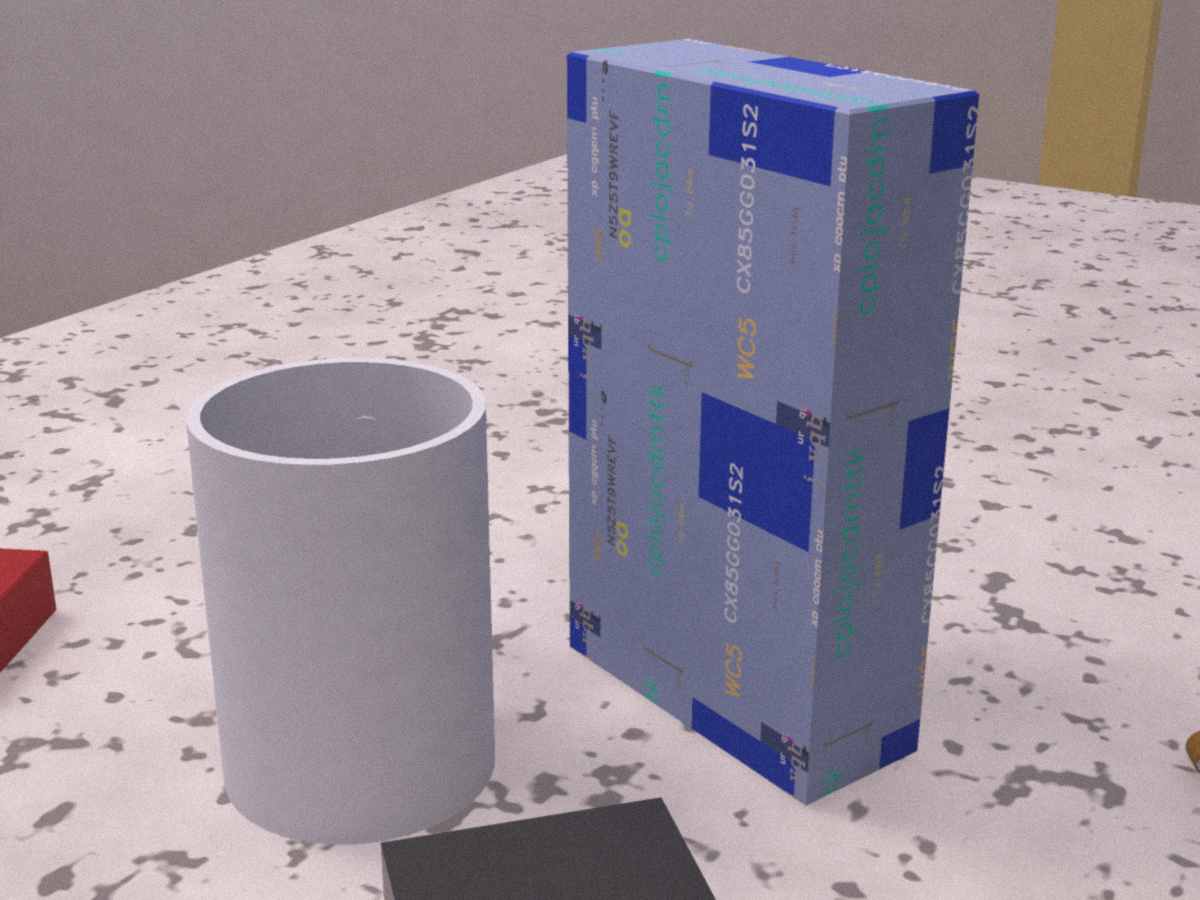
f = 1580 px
How wide do my fingers need to spread to hold the mug? Reply in plain English. -> Measured across, the mug comes to 2.6 in.
Actual length of the box located at <762, 392>, please. Reply in plain English. -> Tip to tip, the box located at <762, 392> measures about 6.7 in.
What is the true length of the mug, not its size in pixels? Reply in plain English. -> Measured end to end, the mug is approximately 4.6 in.
What distance is there between the box located at <762, 392> and the mug located at <347, 594>? Reply in plain English. -> The distance of the box located at <762, 392> from the mug located at <347, 594> is about 4.0 in.
Estimate depth: the box located at <762, 392>. Reply in plain English. -> The box located at <762, 392> appears at a camera distance of 14.0 in.
